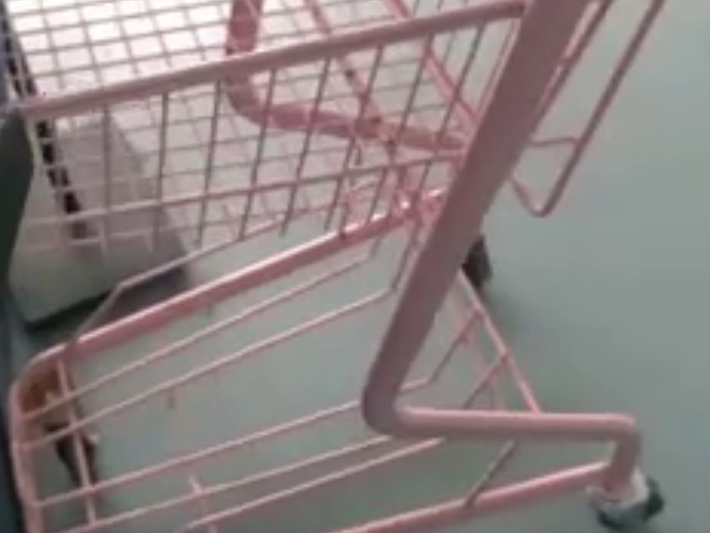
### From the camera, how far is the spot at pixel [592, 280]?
129.8 cm

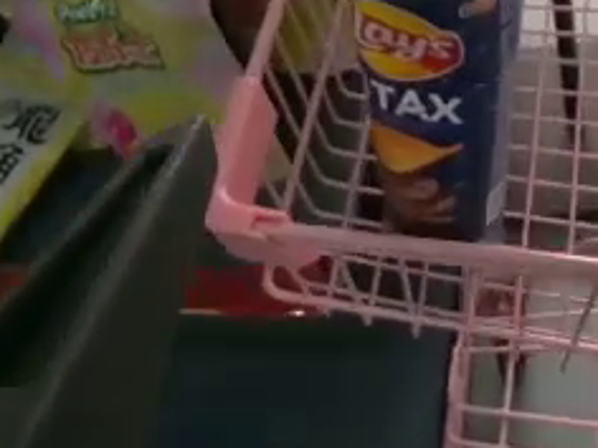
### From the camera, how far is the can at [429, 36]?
29.8 cm

